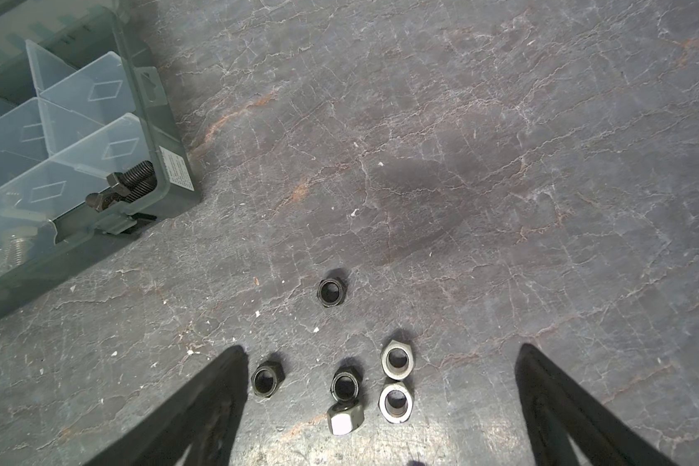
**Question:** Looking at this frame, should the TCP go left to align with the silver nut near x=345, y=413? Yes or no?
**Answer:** yes

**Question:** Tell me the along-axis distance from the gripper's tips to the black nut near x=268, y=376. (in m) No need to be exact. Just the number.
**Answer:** 0.08

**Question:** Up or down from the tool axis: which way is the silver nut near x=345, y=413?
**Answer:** down

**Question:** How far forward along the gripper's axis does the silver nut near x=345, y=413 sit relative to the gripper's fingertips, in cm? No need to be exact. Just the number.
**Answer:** 5

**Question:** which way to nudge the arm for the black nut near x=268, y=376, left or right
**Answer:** left

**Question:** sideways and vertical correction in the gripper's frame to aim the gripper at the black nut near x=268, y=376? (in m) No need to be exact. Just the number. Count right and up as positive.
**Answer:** [-0.09, -0.12]

